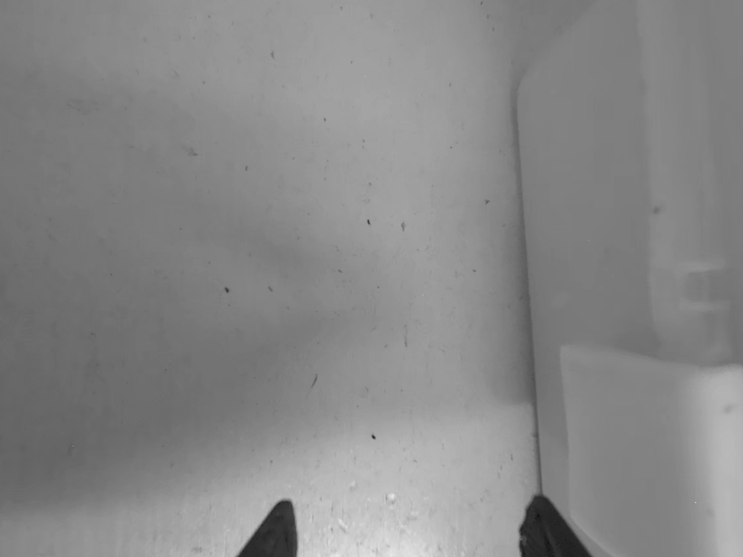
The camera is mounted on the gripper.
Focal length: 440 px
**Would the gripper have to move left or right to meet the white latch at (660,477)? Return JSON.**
{"value": "right"}

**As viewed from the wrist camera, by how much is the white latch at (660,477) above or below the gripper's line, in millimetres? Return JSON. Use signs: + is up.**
{"up_mm": 5}

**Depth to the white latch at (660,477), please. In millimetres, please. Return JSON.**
{"value_mm": 100}

